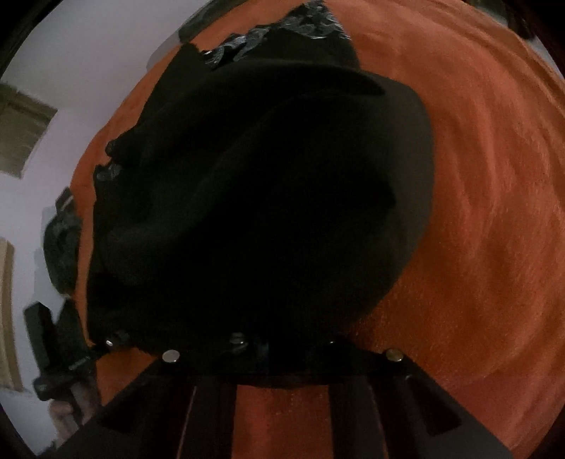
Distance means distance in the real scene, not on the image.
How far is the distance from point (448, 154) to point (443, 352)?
5.39 inches

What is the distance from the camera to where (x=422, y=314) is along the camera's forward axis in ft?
0.353

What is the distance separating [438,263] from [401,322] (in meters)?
0.043

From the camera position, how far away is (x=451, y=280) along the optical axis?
103 millimetres

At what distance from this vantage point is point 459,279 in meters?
0.100

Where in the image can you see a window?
(21,130)

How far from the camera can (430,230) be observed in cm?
11.6

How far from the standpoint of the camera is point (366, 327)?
0.402 ft

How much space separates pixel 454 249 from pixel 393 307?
0.055m

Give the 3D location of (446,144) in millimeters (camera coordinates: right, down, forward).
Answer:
(124, -70, 116)

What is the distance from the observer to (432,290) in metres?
0.108

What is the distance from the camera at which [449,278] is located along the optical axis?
0.104 metres

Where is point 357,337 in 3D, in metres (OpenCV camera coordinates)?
(0.049, 0.064, 0.124)

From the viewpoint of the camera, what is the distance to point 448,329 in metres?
0.097
